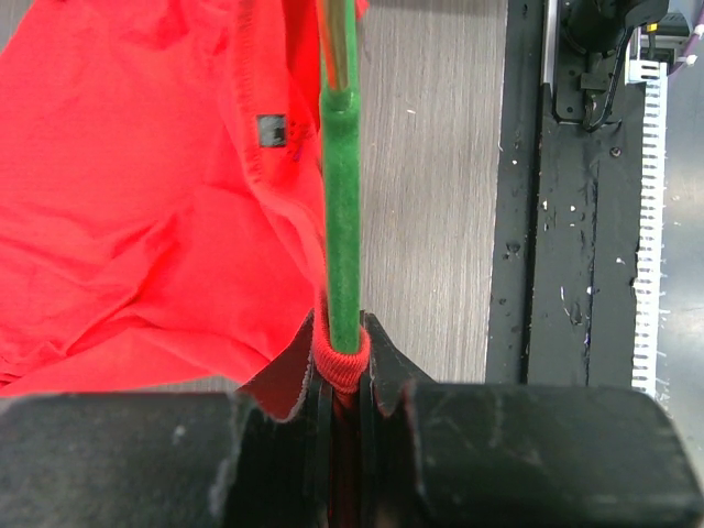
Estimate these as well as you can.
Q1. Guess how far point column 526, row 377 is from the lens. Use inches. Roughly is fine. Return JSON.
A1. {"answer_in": 17}

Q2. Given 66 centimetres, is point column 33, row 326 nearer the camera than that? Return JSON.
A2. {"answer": true}

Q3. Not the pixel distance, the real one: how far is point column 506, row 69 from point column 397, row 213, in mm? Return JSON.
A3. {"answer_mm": 202}

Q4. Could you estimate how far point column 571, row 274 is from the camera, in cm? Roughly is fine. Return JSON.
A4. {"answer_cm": 44}

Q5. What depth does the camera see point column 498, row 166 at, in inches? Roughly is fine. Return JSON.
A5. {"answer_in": 18}

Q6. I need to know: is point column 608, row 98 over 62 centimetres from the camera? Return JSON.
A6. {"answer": false}

